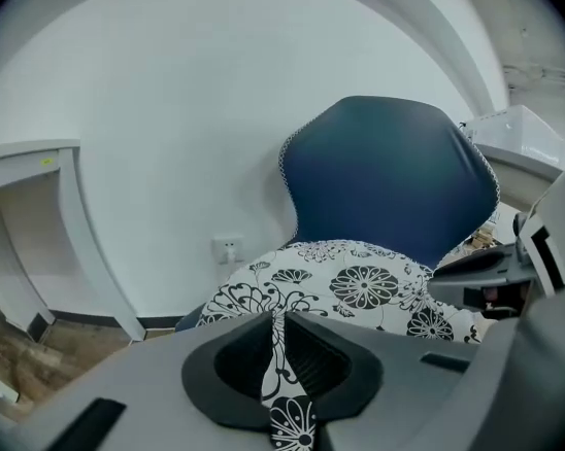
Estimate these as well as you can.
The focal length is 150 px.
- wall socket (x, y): (x=227, y=248)
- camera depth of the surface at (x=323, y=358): 0.060 m.
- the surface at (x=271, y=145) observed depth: 0.383 m.
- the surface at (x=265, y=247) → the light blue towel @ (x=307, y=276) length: No light blue towel in view.
